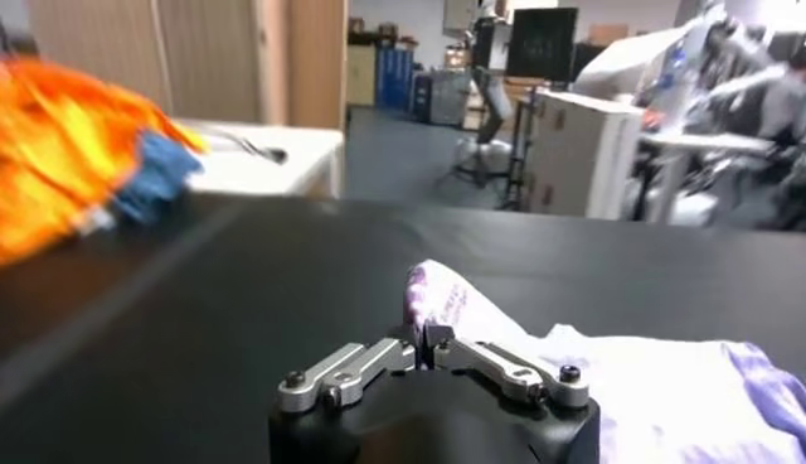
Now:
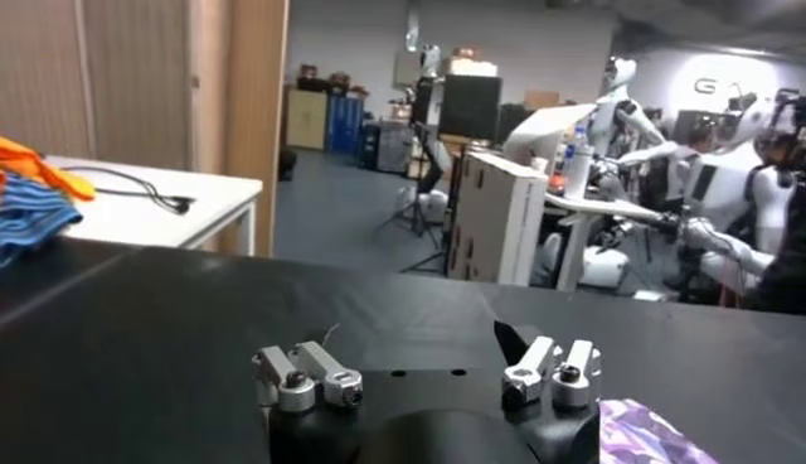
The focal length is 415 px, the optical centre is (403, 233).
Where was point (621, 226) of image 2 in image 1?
[712, 167]
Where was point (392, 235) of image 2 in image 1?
[453, 187]
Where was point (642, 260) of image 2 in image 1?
[729, 205]
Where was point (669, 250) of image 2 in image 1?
[761, 193]
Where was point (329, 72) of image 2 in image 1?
[376, 24]
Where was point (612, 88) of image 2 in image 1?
[706, 8]
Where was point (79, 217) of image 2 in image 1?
[202, 169]
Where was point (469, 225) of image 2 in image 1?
[544, 171]
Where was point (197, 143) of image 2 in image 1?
[267, 100]
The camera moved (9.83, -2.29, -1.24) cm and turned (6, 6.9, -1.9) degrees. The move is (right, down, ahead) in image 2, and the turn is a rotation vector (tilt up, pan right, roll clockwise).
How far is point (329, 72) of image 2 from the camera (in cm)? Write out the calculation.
Match in image 1: (376, 24)
Lens distortion: small
Without the rotation = (376, 24) rotated by (-6, -6.9, 1.9) degrees = (334, 72)
Parallax in x = 334 - 329 = 5 px, too small to triangulate
Estimated depth ~ 677.3 cm
